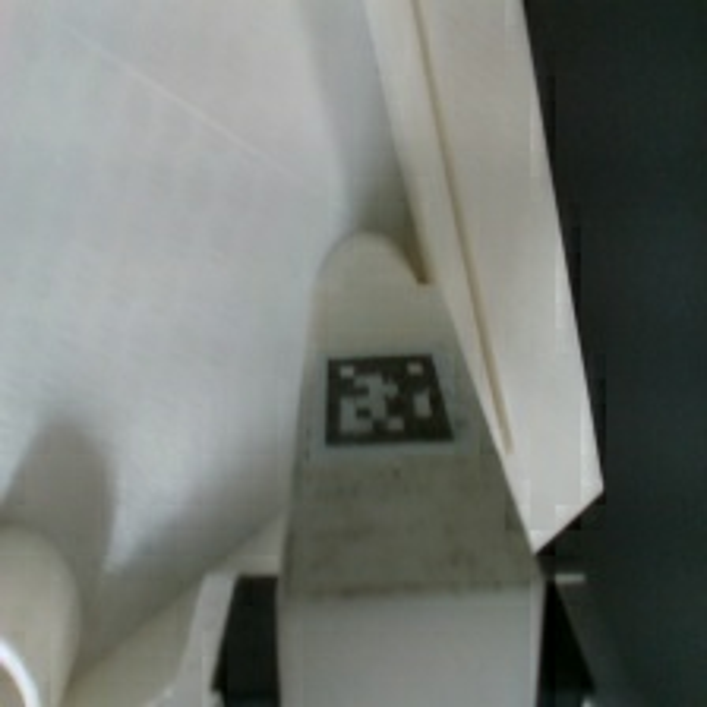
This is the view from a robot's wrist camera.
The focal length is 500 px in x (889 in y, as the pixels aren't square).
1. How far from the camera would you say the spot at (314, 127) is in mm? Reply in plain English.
Maybe 134 mm.
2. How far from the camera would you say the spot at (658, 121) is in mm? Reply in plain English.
Maybe 144 mm.
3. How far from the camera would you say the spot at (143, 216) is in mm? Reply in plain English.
Maybe 134 mm.
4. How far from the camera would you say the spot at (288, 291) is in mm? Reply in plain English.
Maybe 142 mm.
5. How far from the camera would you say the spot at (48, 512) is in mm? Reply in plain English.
Maybe 147 mm.
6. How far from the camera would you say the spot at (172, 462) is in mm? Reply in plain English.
Maybe 148 mm.
